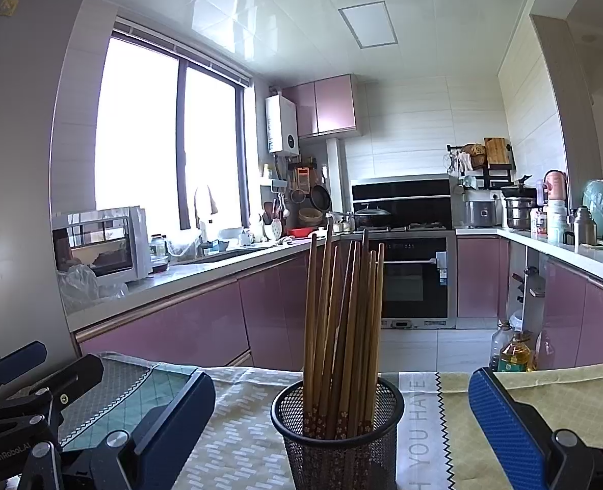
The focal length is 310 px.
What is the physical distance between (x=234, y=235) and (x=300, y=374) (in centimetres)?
178.6

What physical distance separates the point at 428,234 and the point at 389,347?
88.0 centimetres

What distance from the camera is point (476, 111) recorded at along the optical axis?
93.95 inches

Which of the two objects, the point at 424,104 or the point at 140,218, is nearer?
the point at 140,218

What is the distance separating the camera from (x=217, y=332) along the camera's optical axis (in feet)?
3.564

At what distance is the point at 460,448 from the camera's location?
0.214 meters

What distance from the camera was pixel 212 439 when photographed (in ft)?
0.921

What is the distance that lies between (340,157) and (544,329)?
7.639ft

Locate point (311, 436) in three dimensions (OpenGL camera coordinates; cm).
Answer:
(0.4, -13.8, -19.7)

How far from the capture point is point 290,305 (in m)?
1.671

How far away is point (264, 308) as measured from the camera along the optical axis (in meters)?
1.421

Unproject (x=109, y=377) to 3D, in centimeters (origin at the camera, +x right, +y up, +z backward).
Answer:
(-33.9, -21.0, -43.1)

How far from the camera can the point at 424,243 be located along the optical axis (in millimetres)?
2206

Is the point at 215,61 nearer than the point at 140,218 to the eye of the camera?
No

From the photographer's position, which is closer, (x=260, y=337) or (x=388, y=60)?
(x=260, y=337)

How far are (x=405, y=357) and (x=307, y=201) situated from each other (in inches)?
66.52

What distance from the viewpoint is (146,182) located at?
160.5cm
